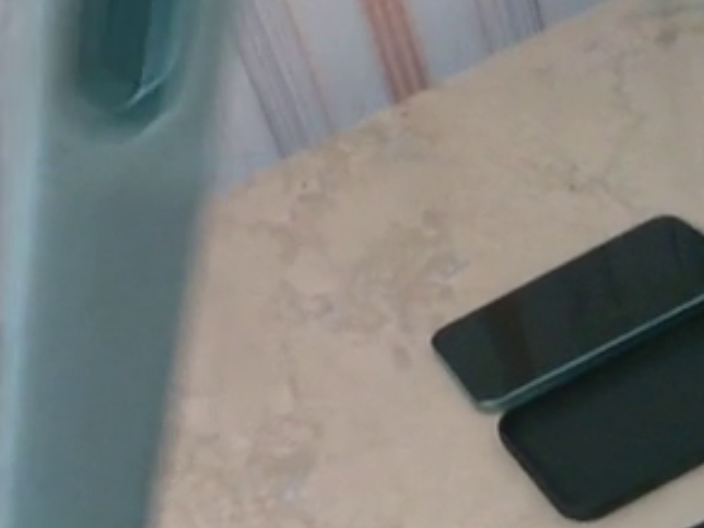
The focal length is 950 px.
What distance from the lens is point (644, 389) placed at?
0.47 meters

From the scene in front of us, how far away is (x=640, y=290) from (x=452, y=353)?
97 millimetres

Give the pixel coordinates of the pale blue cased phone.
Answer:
(107, 215)

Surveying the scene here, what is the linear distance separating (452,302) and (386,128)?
0.735 ft

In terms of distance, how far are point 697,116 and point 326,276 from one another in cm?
24.3

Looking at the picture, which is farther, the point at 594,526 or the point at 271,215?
the point at 271,215

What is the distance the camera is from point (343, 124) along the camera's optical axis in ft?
2.76

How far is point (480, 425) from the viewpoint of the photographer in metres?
0.48

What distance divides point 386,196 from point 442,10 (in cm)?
22.0

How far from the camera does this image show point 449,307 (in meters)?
0.56

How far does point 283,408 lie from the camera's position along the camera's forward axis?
536mm

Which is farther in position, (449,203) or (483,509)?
(449,203)

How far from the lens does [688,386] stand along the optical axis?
0.46 meters

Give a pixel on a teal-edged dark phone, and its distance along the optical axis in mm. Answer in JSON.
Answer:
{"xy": [589, 307], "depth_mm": 514}

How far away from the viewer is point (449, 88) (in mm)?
767

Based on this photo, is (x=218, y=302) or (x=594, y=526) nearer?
(x=594, y=526)

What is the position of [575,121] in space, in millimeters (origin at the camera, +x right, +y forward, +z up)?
(143, 672, 91)

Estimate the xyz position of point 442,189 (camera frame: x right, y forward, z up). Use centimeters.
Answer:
(5.7, 66.1, 4.8)

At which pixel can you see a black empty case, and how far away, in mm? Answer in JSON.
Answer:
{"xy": [693, 403], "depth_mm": 452}

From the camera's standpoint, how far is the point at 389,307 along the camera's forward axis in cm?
58.0
